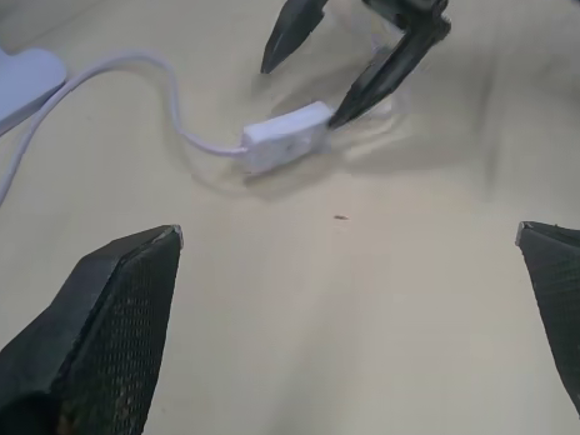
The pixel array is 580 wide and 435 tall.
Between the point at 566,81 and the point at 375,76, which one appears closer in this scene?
the point at 375,76

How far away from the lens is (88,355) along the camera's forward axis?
0.206 ft

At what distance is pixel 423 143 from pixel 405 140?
0.039ft

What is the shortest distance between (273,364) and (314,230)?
2.98 inches

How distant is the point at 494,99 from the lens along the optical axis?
1.167 feet

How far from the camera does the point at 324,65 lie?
0.340 meters

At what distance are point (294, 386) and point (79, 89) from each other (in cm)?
21.1

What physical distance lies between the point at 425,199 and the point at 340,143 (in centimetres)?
6.1

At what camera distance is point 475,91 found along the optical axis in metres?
0.356

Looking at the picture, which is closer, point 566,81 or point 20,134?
point 20,134

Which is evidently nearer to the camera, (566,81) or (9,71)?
(9,71)

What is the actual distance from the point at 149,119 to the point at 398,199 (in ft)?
0.495

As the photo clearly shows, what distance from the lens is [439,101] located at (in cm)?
34.0

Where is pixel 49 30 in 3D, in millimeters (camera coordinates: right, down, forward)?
(-157, -122, 318)

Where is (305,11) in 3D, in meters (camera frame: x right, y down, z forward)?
(0.008, -0.114, 0.266)

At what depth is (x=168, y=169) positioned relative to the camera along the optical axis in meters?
0.266

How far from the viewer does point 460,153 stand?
31.4 centimetres

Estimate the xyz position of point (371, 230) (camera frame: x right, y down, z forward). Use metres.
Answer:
(0.044, 0.007, 0.266)

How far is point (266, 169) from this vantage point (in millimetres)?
272

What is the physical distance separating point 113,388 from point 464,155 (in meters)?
0.288

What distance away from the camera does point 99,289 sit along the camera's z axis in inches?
2.77
